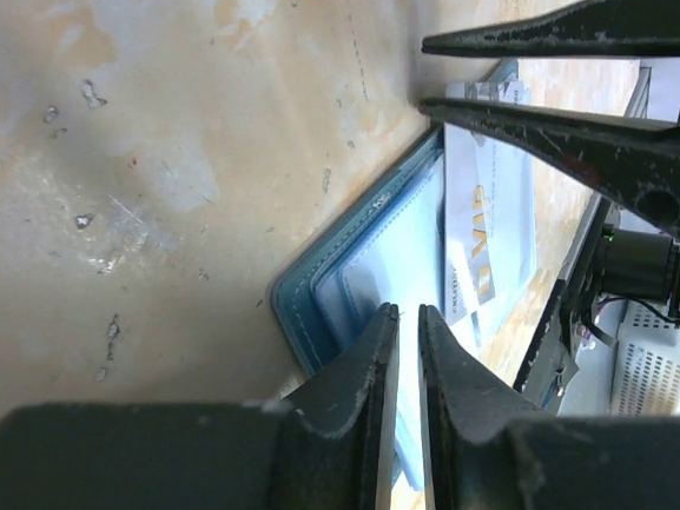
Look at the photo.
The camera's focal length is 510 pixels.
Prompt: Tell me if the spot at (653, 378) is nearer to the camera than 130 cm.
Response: Yes

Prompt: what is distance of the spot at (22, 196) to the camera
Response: Around 7.6 cm

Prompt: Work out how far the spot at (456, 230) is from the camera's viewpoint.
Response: Around 17.7 cm

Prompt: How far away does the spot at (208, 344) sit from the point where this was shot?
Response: Around 10.8 cm

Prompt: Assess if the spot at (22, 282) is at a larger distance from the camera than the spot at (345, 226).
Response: No

